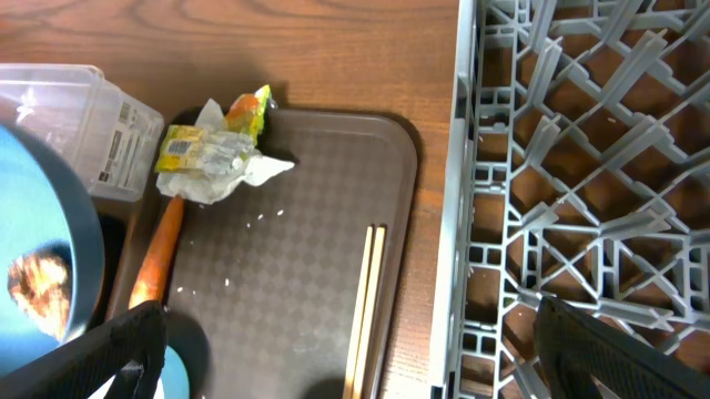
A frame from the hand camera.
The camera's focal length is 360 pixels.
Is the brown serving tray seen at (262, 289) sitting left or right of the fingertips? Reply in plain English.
Measured against the claw, the brown serving tray seen at (262, 289) lies left.
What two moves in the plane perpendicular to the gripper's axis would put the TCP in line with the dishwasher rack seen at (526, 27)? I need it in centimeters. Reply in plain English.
The in-plane displacement from the gripper axis to the dishwasher rack seen at (526, 27) amounts to 14.8 cm right and 7.7 cm up.
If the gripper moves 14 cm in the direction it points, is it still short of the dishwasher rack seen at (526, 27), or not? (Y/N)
Y
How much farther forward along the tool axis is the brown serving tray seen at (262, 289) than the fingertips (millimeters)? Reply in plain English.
Looking down the gripper's axis, the fingertips are behind the brown serving tray seen at (262, 289) by 210 mm.
